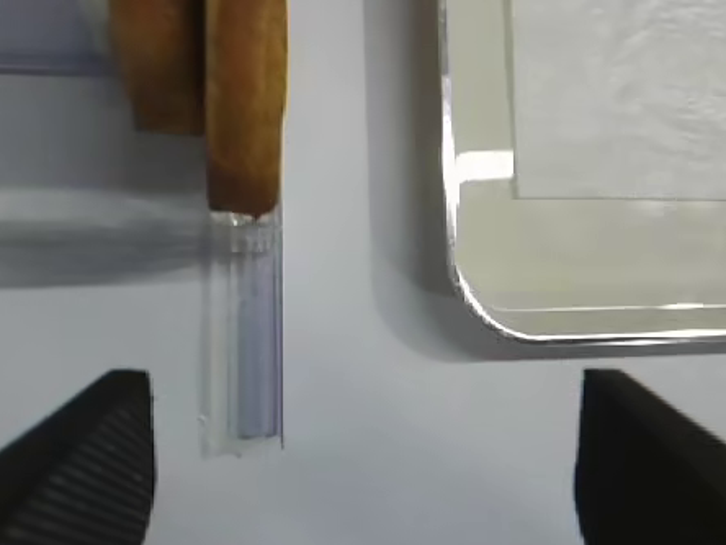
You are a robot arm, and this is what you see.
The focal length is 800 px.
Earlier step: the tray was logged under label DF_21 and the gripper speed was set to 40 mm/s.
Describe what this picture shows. A gripper is over a pale work surface with brown, bread-like pieces by a clear plastic holder on the left and a shiny metal tray with a sheet in it on the right.
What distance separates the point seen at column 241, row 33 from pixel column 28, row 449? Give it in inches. 4.4
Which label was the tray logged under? The tray was logged under label DF_21.
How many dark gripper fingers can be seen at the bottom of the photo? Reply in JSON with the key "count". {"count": 2}
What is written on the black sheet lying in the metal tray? The sheet in the tray is white, not black, and no writing can be seen on it.
